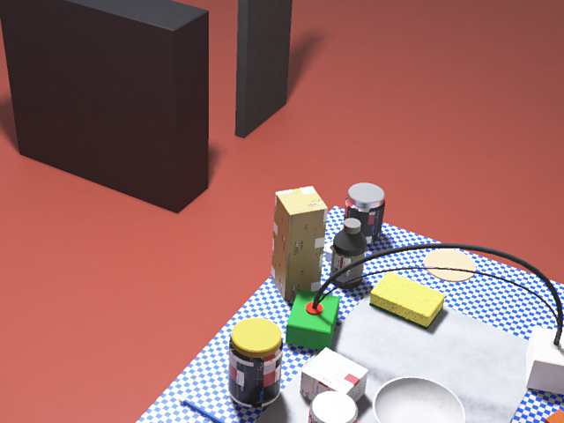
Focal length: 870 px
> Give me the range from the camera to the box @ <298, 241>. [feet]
Approx. 4.9 ft.
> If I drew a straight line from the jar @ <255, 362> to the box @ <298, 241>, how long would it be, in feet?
Approx. 0.9 ft.
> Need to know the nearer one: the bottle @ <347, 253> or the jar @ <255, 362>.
The jar.
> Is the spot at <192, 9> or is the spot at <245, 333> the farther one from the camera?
The spot at <192, 9>.
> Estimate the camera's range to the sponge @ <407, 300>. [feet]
Approx. 5.0 ft.
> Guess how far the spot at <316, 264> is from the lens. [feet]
Approx. 5.0 ft.
